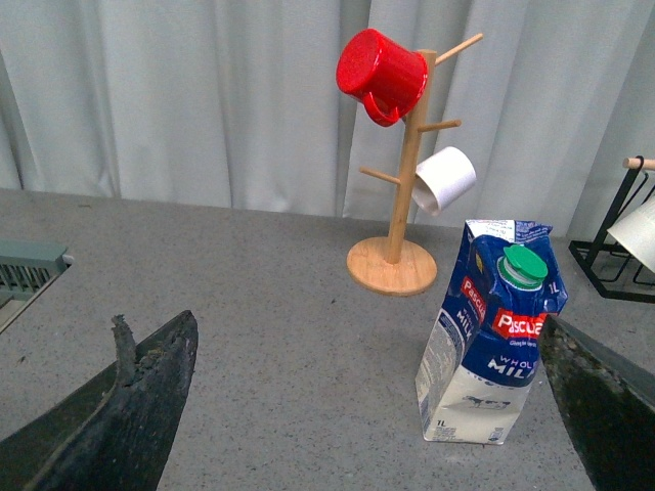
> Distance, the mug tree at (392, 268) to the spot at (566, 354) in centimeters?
49.5 cm
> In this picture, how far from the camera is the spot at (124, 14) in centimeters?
57.2 cm
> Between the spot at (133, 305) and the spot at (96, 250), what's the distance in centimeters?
15.1 cm
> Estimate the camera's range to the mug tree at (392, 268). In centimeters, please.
58.2 cm
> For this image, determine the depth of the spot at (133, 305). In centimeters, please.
50.5 cm
